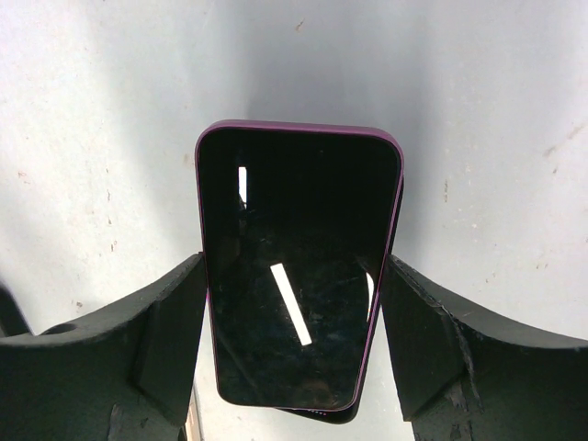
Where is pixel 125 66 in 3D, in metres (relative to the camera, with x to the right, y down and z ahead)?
(-0.080, -0.072, 0.164)

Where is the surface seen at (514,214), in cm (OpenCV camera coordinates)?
(8.8, -0.3, 14.5)

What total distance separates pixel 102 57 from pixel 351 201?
13.5 cm

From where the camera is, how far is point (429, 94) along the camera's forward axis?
137 mm

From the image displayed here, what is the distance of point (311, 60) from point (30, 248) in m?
0.206

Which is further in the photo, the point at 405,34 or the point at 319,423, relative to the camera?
the point at 319,423

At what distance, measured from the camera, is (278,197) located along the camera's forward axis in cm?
13.0

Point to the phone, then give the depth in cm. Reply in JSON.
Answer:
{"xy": [294, 266], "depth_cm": 14.4}

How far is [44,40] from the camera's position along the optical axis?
16.9 cm

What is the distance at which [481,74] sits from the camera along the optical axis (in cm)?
13.1

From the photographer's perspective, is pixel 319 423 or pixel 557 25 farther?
pixel 319 423

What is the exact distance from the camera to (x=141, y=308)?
0.091 meters

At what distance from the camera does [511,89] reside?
0.427ft

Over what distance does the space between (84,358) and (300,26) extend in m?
0.133

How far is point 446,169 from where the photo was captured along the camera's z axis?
0.477ft

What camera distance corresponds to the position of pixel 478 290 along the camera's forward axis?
6.31 inches

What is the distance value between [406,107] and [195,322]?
11.4 centimetres

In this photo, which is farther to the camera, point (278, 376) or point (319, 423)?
point (319, 423)

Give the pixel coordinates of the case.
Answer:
(323, 416)
